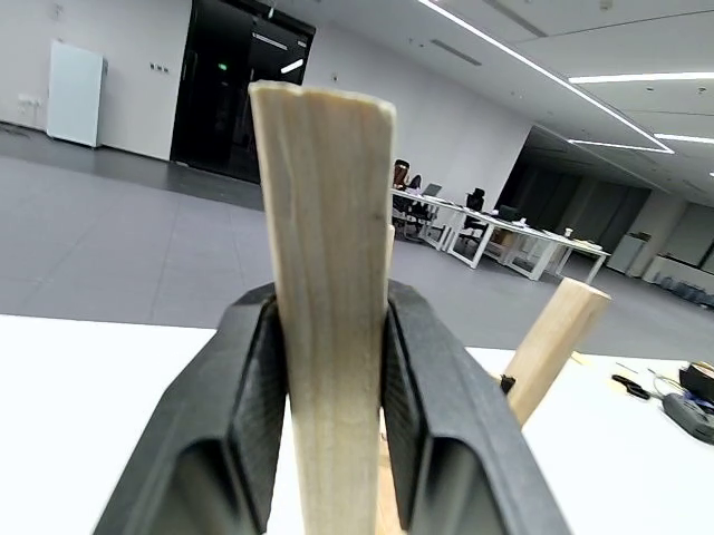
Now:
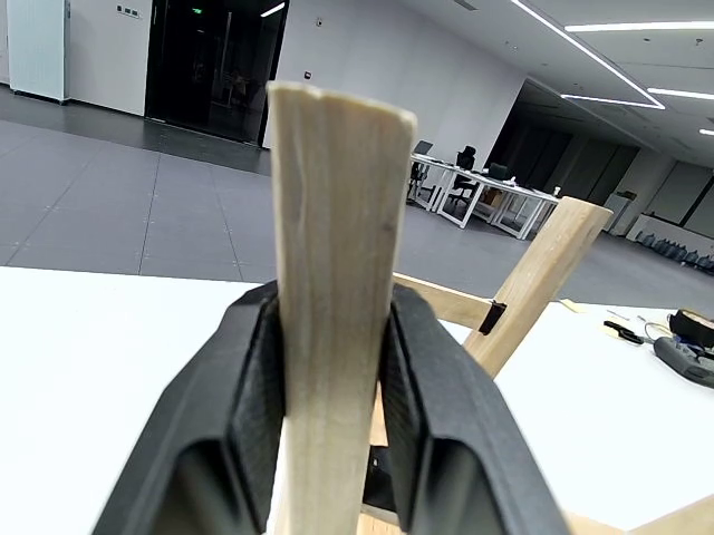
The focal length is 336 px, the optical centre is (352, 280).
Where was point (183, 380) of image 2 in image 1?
on the gripper
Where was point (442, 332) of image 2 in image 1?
on the gripper
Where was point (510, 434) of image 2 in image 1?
on the gripper
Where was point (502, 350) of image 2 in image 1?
hidden
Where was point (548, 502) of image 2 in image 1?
on the gripper
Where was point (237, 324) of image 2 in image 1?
on the gripper
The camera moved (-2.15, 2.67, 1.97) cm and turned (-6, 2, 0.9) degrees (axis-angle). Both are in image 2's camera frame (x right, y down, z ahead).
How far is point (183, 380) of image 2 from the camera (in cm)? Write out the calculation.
Match in image 1: it moves with the camera, so can't triangulate
Depth ~ 5.9 cm
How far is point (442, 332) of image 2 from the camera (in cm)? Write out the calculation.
Match in image 1: it moves with the camera, so can't triangulate
Depth ~ 6.9 cm
